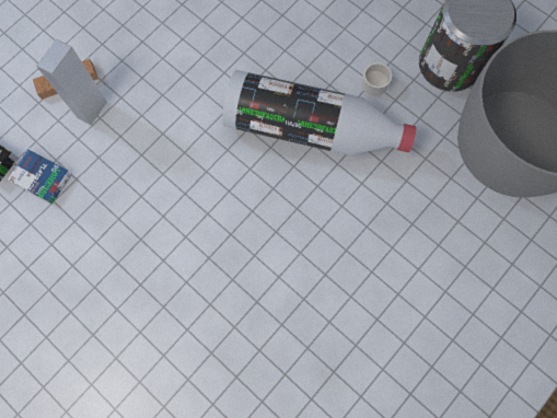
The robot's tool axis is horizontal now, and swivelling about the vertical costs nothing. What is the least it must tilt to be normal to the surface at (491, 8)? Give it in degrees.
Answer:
90°
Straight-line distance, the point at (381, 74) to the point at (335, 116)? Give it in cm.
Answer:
12 cm
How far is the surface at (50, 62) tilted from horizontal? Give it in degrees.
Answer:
1°
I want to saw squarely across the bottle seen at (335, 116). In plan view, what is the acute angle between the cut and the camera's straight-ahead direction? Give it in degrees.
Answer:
14°
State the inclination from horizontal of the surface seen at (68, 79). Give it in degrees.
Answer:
90°
